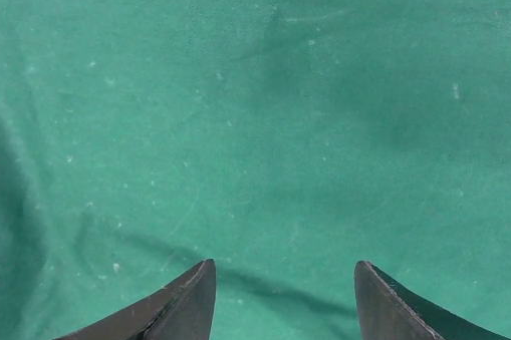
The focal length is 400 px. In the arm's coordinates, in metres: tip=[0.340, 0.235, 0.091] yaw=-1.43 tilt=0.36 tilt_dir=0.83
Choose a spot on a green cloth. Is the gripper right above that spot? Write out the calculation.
Green cloth: pixel (287, 128)
Spot straight below the gripper: (319, 173)
Error right in the image ~ -0.017 m
Error up in the image ~ 0.024 m
Image right, in the arm's axes = (cos(yaw), sin(yaw)) = (cos(-1.43), sin(-1.43)) = (0.140, -0.990)
Image up, in the arm's axes = (-sin(yaw), cos(yaw)) = (0.990, 0.140)
Move = error right * image right + error up * image up = -0.017 * (0.140, -0.990) + 0.024 * (0.990, 0.140) = (0.021, 0.020) m
New position = tip + move = (0.340, 0.235) + (0.021, 0.020) = (0.361, 0.255) m
Length of the move = sqrt(0.021**2 + 0.020**2) = 0.029 m
Lined up (within 0.02 m)? 0.029 >= 0.02, so no
